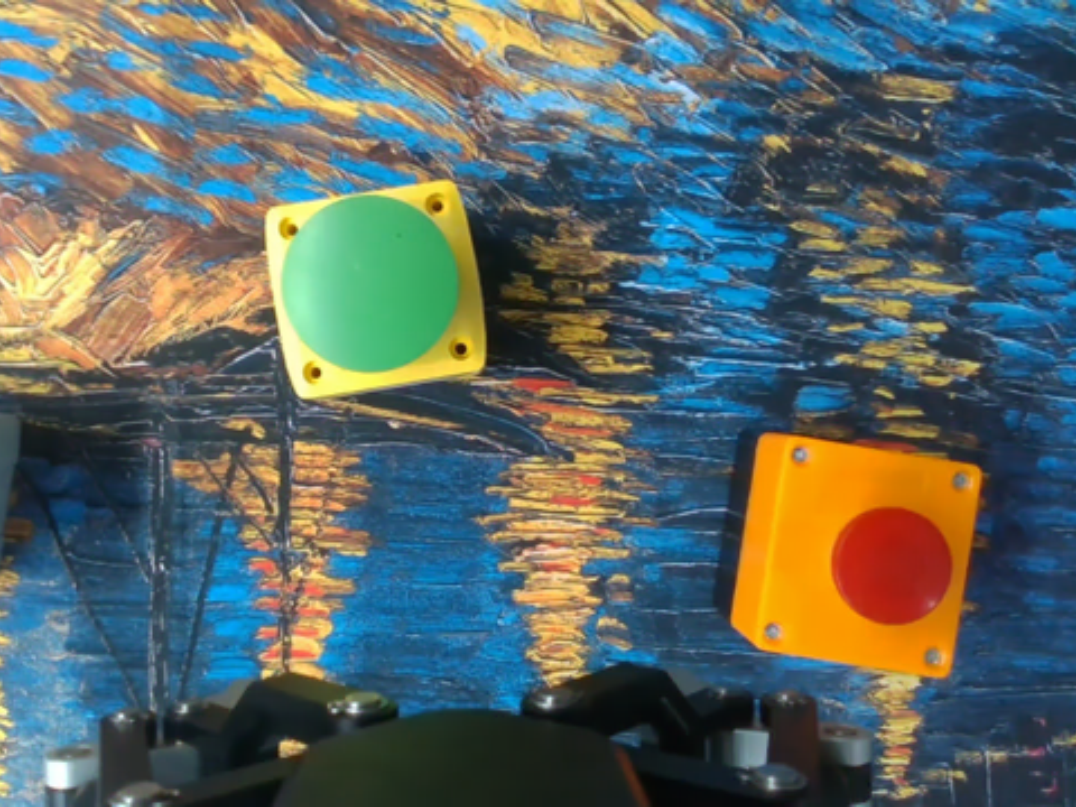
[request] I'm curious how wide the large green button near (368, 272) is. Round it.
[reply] 2 inches
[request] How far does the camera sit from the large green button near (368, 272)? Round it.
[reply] 13 inches
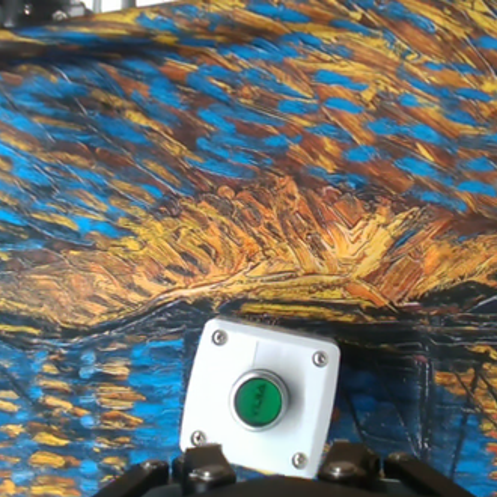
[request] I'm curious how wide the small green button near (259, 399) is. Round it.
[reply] 1 inch
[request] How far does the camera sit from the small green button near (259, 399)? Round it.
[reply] 13 inches
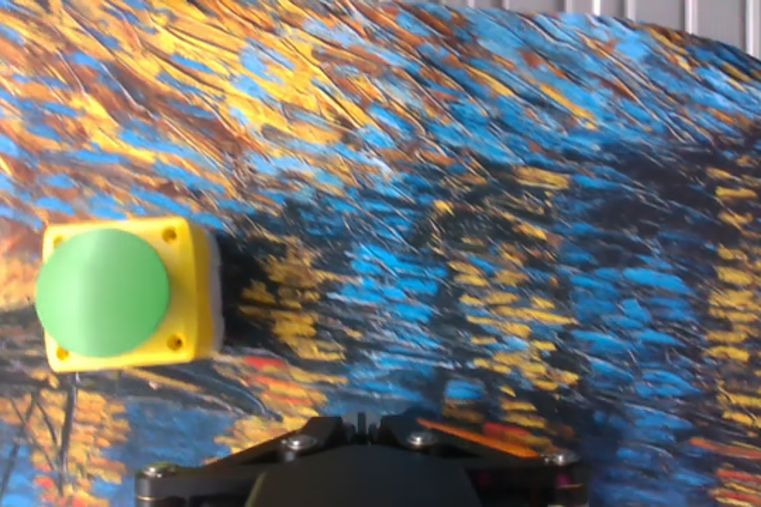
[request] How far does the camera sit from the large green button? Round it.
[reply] 11 inches
